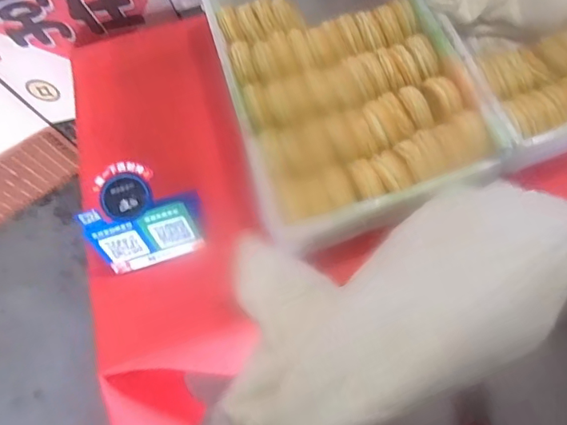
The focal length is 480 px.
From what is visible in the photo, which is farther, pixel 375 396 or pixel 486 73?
pixel 486 73

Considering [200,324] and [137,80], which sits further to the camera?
[137,80]

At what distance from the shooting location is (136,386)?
0.961m

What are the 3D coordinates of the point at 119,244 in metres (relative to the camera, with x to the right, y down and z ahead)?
(-0.270, 0.048, 0.862)

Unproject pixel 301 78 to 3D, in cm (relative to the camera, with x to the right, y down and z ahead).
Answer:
(3.5, -25.9, 90.1)

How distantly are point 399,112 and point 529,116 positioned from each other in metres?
0.231

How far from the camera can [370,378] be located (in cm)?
41.9

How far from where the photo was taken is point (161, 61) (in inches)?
43.29

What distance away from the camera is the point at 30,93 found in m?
1.381

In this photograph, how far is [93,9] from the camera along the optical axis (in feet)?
3.704

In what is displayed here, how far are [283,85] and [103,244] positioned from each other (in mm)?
416

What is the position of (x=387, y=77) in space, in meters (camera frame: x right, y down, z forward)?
(0.196, -0.255, 0.857)

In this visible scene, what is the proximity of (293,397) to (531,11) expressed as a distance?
2.959 feet

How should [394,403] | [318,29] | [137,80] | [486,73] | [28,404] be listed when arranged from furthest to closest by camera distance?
[28,404] → [137,80] → [318,29] → [486,73] → [394,403]

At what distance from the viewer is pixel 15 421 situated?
1749mm

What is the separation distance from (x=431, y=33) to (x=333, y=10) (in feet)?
1.007

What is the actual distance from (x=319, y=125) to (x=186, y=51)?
446 mm

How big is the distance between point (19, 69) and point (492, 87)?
118.3 cm

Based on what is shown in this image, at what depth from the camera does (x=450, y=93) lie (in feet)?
2.678

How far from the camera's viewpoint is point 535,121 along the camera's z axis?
2.559 feet

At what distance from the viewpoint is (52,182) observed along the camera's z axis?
5.719ft

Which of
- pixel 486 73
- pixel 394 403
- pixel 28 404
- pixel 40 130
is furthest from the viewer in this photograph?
pixel 28 404

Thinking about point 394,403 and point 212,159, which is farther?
point 212,159
